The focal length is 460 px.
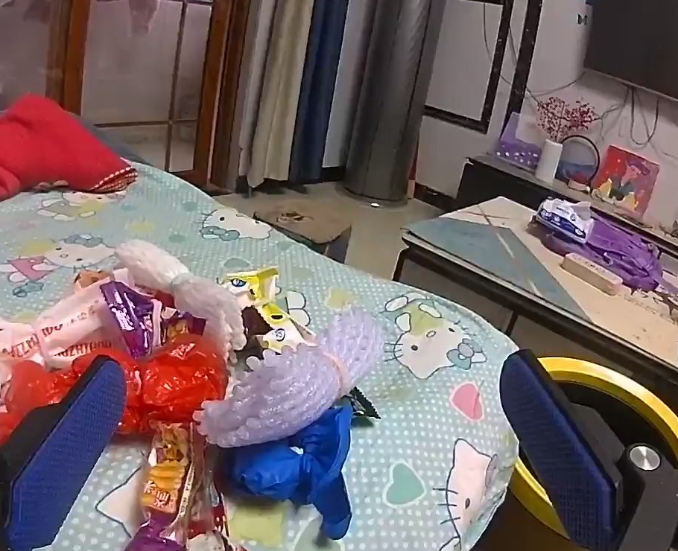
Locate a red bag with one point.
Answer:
[167, 382]

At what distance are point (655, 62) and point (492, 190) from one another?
3.534 ft

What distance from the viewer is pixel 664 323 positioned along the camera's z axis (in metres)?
0.852

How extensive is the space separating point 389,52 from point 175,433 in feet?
7.912

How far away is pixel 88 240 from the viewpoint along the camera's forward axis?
1.405ft

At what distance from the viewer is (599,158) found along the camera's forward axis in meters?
2.008

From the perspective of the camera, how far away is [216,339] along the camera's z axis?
275 millimetres

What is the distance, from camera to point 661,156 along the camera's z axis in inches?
70.73

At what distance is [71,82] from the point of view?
4.900 ft

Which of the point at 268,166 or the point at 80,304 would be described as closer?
the point at 80,304

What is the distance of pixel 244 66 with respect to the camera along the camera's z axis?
2033mm

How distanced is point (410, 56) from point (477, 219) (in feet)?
4.604

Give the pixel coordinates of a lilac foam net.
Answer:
[286, 389]

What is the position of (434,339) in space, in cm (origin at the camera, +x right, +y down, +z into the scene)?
(8.3, 5.6, 39.2)

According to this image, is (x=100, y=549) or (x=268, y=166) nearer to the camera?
(x=100, y=549)

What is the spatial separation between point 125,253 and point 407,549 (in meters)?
0.283

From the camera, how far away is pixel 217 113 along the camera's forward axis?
2.152m

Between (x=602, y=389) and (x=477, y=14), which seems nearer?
(x=602, y=389)

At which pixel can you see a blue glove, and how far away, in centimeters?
(301, 464), 21.8 centimeters

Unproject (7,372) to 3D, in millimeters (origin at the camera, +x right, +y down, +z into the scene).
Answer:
(-183, 59, 204)
